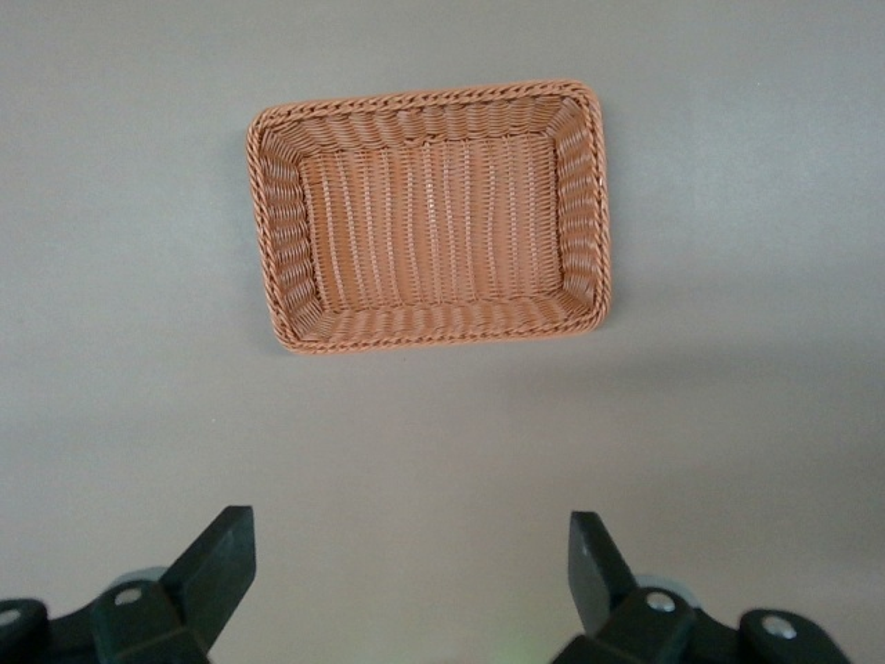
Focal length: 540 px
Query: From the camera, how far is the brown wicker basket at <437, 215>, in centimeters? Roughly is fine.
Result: Somewhere near 58 cm.
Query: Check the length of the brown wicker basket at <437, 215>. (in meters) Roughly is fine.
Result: It comes to about 0.34 m.
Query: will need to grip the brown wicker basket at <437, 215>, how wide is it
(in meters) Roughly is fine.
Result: That'd be about 0.24 m.
